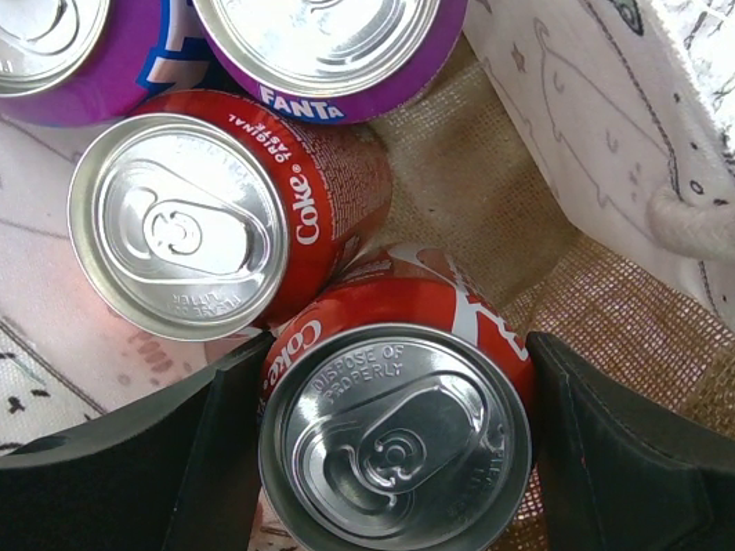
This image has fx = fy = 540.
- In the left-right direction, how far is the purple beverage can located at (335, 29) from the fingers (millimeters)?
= left 13
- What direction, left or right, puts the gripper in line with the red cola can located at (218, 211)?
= left
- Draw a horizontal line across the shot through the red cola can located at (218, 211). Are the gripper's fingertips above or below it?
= below
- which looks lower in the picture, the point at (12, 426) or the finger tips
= the point at (12, 426)
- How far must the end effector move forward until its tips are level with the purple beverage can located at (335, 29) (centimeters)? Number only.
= 3
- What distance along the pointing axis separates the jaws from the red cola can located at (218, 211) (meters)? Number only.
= 0.01
